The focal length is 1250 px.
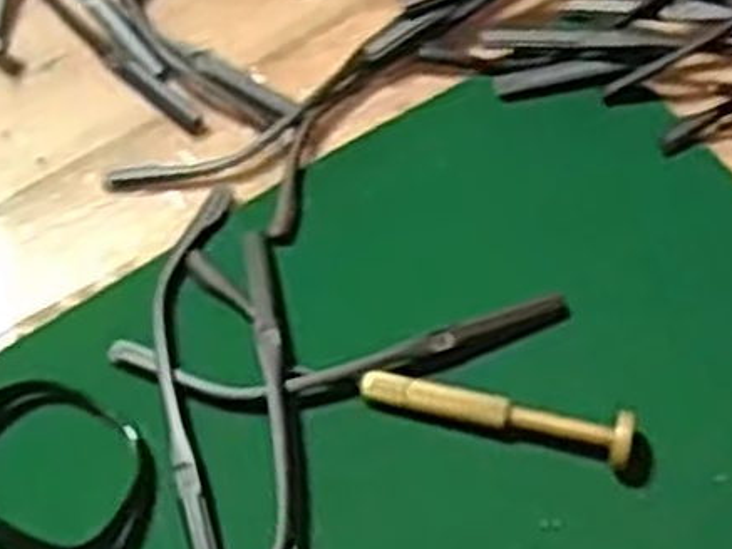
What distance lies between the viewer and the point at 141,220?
0.39 metres

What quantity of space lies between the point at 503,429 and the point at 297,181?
4.02 inches

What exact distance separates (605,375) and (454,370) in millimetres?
43

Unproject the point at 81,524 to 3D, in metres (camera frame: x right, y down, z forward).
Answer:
(-0.075, 0.066, 0.331)

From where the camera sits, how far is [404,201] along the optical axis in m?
0.39

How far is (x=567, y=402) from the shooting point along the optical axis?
35.5 centimetres

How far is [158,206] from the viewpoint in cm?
38.7

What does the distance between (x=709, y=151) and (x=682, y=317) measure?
58 millimetres

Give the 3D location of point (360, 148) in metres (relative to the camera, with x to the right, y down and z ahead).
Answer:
(-0.002, -0.040, 0.396)

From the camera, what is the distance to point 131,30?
1.341ft

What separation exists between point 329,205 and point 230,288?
42 mm

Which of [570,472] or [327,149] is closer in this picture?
[570,472]

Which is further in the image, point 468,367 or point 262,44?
point 262,44

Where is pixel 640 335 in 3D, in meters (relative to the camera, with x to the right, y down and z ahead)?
(0.080, 0.018, 0.365)

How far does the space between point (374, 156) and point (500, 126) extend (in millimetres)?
41

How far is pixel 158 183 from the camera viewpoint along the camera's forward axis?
39.2cm

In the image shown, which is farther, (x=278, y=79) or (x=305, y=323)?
(x=278, y=79)

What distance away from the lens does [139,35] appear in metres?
0.41

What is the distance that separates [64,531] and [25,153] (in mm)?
130

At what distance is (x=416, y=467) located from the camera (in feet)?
1.14

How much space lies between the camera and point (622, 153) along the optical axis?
0.39 metres
